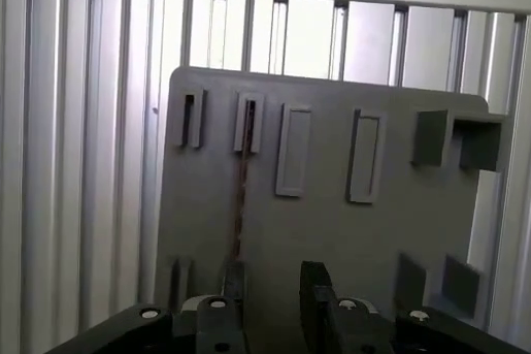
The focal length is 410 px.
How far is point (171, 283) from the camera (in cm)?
24.7
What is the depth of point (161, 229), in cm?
26.4
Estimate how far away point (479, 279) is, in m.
0.24
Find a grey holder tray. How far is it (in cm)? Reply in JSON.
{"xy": [362, 171], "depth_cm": 25.6}
